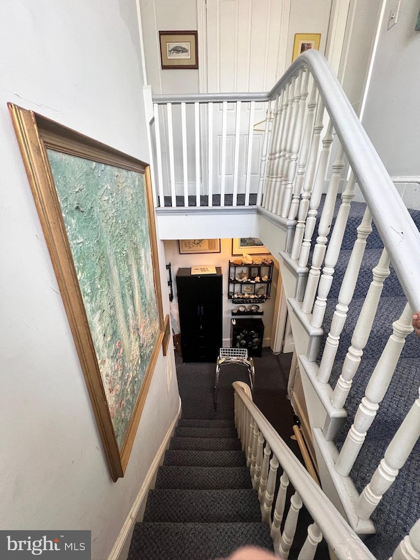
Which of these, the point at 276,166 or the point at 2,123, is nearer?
the point at 2,123

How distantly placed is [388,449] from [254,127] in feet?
10.3

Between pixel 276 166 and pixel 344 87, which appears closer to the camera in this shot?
pixel 276 166

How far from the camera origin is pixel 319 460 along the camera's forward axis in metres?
0.92

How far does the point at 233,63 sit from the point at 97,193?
9.36 feet

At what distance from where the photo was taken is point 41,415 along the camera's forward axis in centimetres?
52

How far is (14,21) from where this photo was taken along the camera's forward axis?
47 centimetres

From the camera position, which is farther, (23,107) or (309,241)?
(309,241)

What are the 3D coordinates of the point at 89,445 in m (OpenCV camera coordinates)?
(-0.36, 0.50, 0.73)

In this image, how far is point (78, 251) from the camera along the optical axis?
2.10 feet

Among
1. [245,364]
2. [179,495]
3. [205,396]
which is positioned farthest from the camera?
[205,396]

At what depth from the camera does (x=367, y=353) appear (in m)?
0.98

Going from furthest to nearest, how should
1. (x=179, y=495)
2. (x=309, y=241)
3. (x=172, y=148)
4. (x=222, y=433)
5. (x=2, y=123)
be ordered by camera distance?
(x=222, y=433)
(x=172, y=148)
(x=179, y=495)
(x=309, y=241)
(x=2, y=123)

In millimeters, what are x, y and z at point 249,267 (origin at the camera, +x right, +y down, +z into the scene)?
(653, -205, 3984)

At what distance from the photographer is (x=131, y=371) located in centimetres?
106

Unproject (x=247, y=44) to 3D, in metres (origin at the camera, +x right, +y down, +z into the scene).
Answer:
(0.39, -2.50, 2.57)

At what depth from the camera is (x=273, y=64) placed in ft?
8.70

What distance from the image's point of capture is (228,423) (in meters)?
3.09

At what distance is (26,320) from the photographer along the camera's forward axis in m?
0.48

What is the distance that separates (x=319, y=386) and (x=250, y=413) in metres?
0.64

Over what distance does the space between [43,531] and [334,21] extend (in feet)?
13.2

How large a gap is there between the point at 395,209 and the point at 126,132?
3.80 ft

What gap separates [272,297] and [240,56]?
3.27 metres
